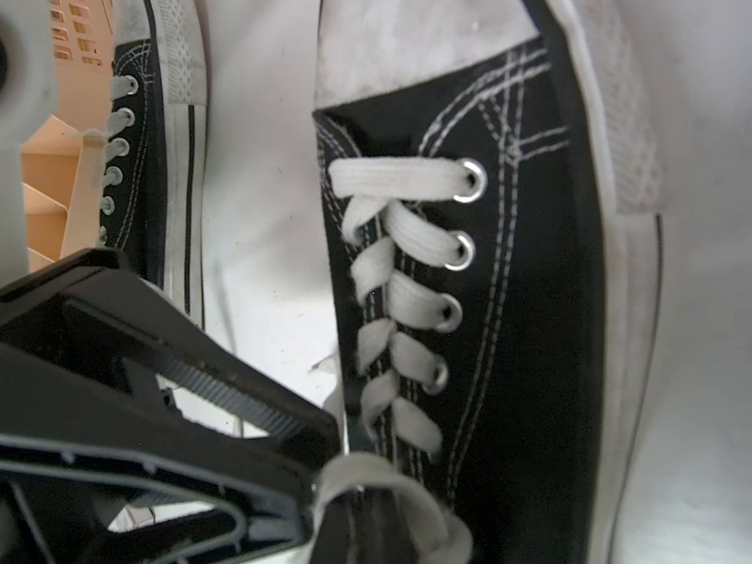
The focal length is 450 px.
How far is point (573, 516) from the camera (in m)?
0.097
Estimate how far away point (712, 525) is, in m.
0.100
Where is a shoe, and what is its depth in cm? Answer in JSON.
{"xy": [488, 144], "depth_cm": 10.0}
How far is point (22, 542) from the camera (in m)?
0.109
